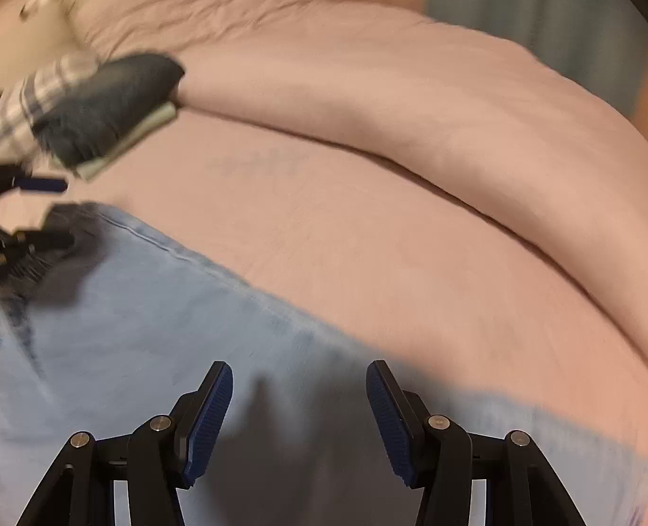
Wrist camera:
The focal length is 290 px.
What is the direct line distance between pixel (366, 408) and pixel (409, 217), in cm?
About 12.4 cm apart.

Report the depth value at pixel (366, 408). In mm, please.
Close to 125 mm.

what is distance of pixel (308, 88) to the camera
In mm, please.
221 mm or so.

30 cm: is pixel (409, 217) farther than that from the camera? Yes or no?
no

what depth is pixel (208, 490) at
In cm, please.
Estimated at 9.5 cm.

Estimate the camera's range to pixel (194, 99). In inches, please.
Maybe 11.5 in.

